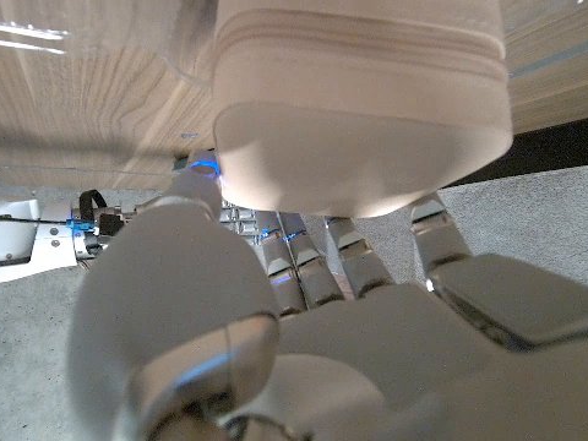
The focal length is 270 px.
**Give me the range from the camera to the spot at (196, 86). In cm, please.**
I'd say 22.5 cm.

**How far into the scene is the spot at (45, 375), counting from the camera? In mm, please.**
Roughly 564 mm from the viewpoint.

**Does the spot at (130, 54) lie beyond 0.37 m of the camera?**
No.

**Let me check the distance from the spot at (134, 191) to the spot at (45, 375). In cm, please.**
About 45.9 cm.

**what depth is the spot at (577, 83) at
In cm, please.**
The camera is 30.7 cm from the spot at (577, 83).

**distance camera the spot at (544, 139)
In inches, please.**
It's about 17.3 in away.

